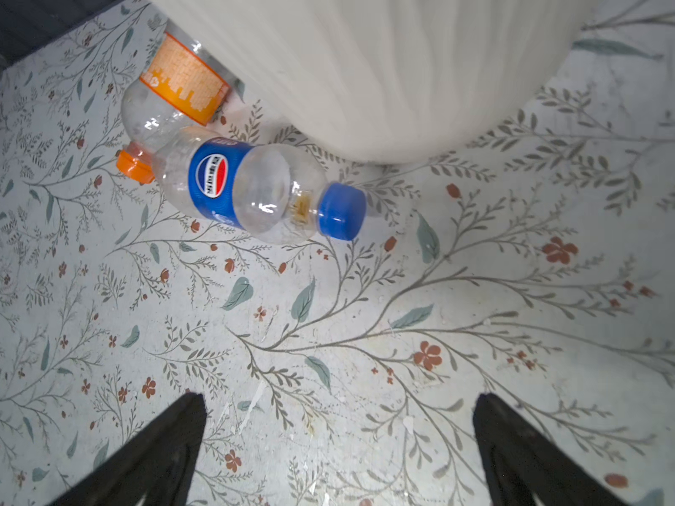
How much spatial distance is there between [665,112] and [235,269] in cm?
28.1

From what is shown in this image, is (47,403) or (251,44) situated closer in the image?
(251,44)

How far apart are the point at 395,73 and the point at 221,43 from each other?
0.07 metres

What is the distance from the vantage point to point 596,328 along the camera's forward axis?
0.14m

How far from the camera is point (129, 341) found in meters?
0.28

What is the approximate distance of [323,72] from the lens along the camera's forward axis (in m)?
0.10

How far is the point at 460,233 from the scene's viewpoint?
17.3 cm

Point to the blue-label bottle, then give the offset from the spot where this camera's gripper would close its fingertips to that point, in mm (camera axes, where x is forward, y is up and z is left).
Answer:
(252, 193), offset (72, 82, 50)

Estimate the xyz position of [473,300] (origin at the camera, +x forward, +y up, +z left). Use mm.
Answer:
(165, -26, -79)

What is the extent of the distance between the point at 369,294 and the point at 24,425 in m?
0.42

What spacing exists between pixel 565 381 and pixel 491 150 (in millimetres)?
125

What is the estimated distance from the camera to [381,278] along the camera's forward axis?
0.19 metres

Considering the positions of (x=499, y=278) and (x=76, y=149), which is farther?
(x=76, y=149)

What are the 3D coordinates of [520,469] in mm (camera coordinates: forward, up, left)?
(75, -53, -48)

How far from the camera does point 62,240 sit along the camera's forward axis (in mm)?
345

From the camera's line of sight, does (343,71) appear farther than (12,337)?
No

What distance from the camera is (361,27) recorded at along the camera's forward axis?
3.35 inches

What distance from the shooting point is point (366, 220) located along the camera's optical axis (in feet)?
0.65
